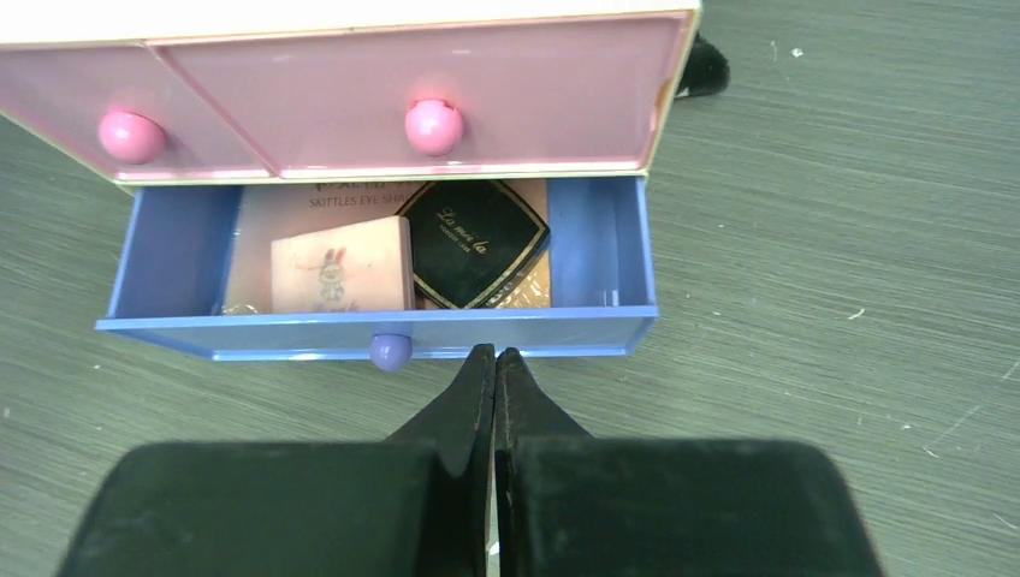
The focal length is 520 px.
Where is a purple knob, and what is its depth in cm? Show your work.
Location: (391, 345)
Endpoints: (371, 352), (410, 352)
Span in the image = 410 - 371 = 39 px
Physical span ~ 1.7 cm
Depth = focal length * physical span / span in the image = 520 * 1.7 / 39 = 22.7 cm
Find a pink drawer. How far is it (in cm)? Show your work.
Location: (553, 87)
Endpoints: (230, 117), (669, 92)
Span in the image = sqrt((669 - 230)**2 + (117 - 92)**2) = 440 px
Physical span ~ 14.7 cm
Depth = focal length * physical span / span in the image = 520 * 14.7 / 440 = 17.4 cm
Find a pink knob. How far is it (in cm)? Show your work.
Location: (433, 125)
Endpoints: (405, 128), (462, 128)
Span in the image = 462 - 405 = 57 px
Physical span ~ 1.8 cm
Depth = focal length * physical span / span in the image = 520 * 1.8 / 57 = 16.4 cm
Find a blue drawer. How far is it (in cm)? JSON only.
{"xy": [597, 321], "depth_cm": 19.4}
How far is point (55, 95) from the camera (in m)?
0.171
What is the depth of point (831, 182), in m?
0.364
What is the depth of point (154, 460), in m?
0.034
